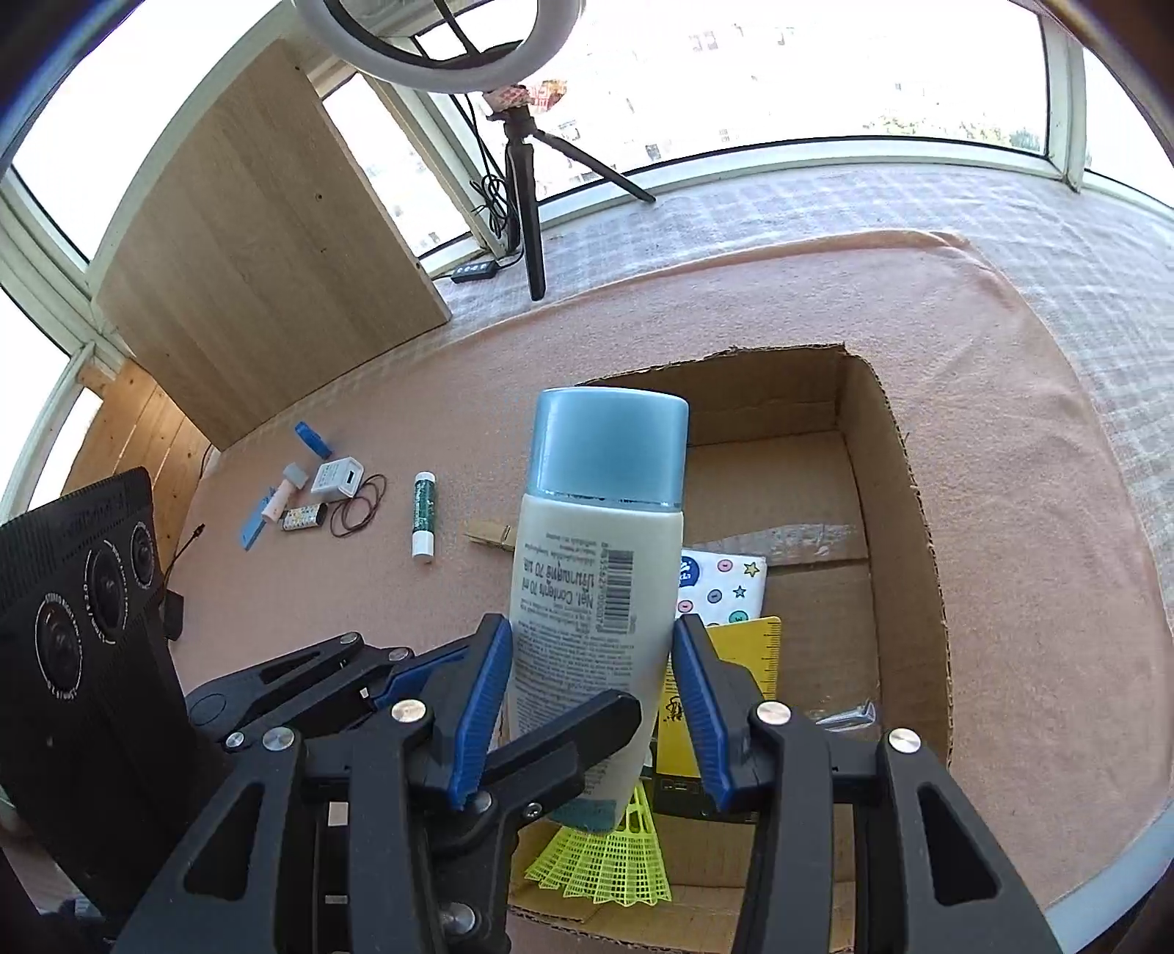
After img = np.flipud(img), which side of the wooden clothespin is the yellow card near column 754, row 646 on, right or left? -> Right.
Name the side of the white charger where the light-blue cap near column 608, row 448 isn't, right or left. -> Left.
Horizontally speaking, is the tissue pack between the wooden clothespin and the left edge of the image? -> No.
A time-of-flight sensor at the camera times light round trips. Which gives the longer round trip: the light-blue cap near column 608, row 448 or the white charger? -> The white charger.
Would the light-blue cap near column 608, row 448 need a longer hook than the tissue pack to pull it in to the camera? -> No.
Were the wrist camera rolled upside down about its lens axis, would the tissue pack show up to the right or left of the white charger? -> Left.
